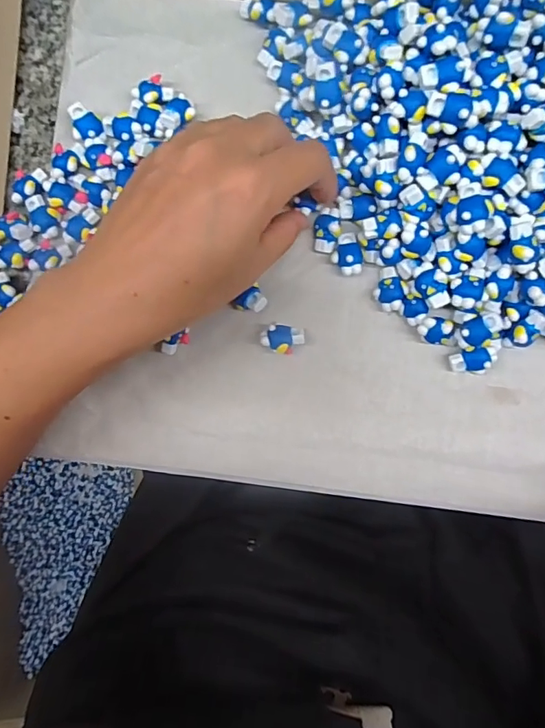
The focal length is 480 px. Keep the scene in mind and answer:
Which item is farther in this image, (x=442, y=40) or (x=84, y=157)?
(x=84, y=157)

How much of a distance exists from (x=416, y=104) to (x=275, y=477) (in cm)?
19.0

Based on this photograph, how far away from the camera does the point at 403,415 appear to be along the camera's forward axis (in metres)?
0.25

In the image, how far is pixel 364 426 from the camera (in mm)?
248

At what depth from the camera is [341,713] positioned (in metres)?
0.23

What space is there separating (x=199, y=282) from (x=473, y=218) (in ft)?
0.40

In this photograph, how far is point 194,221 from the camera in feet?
0.58

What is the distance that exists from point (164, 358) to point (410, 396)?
130mm

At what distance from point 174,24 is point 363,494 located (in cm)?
26.9

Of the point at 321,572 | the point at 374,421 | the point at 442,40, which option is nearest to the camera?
the point at 442,40

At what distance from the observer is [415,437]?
246 millimetres

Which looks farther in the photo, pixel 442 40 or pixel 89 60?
pixel 89 60

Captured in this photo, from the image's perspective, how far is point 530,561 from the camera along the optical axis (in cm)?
33.0

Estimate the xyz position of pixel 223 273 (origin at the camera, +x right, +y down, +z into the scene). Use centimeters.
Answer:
(-2.0, -3.6, 18.9)

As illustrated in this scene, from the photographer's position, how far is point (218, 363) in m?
0.26

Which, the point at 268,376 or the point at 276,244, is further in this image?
the point at 268,376

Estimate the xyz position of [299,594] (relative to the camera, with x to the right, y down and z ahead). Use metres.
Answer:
(0.018, 0.146, 0.312)

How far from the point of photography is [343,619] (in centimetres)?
29.8

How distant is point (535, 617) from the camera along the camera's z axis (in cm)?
31.9

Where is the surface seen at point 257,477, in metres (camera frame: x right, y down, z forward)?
(-0.008, 0.059, 0.253)

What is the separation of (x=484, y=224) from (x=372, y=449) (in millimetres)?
121

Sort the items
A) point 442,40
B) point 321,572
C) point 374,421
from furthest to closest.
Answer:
point 321,572 > point 374,421 > point 442,40
